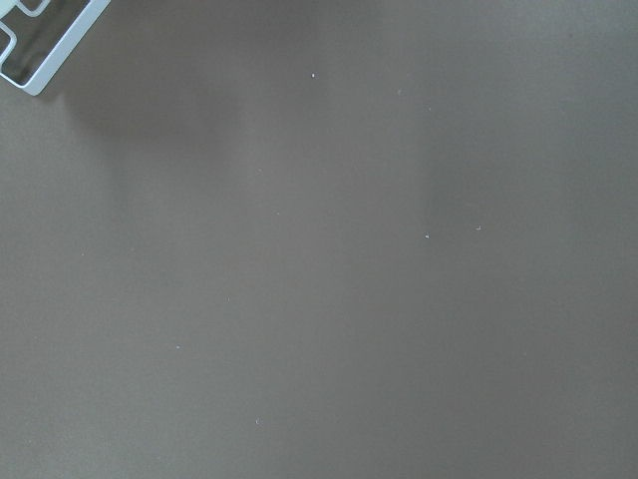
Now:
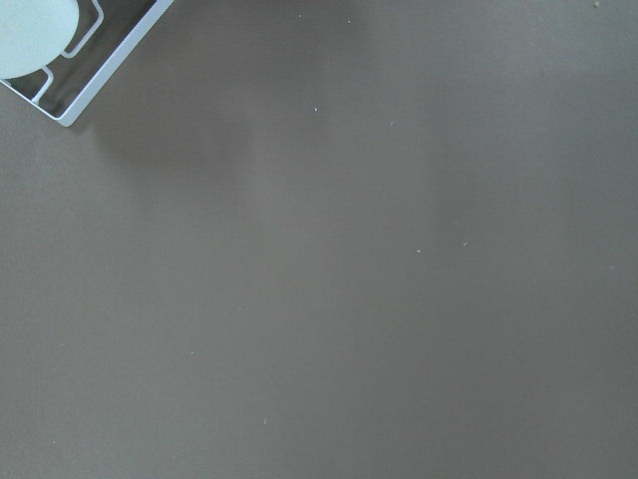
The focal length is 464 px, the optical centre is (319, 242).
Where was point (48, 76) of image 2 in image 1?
[10, 38]
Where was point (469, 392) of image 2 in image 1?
[479, 391]
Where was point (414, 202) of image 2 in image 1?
[423, 181]
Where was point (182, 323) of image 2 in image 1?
[166, 315]
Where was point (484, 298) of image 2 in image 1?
[499, 289]
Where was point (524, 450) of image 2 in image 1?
[538, 452]
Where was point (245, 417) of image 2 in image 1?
[236, 416]
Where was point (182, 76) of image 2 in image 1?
[163, 37]
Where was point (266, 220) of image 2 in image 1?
[258, 201]
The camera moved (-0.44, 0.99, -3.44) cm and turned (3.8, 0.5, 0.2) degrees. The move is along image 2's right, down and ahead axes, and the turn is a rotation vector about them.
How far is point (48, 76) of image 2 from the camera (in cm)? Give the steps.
Match in image 1: (10, 38)
Lens distortion: small
Corrected for the turn = (10, 38) rotated by (-3.8, -0.5, -0.2) degrees = (12, 74)
Disparity in x = 12 - 48 = -36 px
Pixels from centre = 12 - 319 = -307 px
Depth = (focal length * move right - pixels from centre * move ahead) / disparity = (464 * (-0.44) - (-307) * (-3.44)) / (-36) = (-204.16 - 1056.08) / (-36) = -1260.24 / (-36) = 35.0 cm
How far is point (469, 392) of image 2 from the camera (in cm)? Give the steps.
Match in image 1: (479, 391)
Lens distortion: small
Corrected for the turn = (479, 391) rotated by (-3.8, -0.5, -0.2) degrees = (479, 425)
Disparity in y = 425 - 392 = 33 px
Pixels from centre = 425 - 242 = 183 px
Depth = (focal length * move down - pixels from centre * move ahead) / disparity = (464 * 0.99 - 183 * (-3.44)) / 33 = (459.36 - (-629.52)) / 33 = 1088.88 / 33 = 33.0 cm
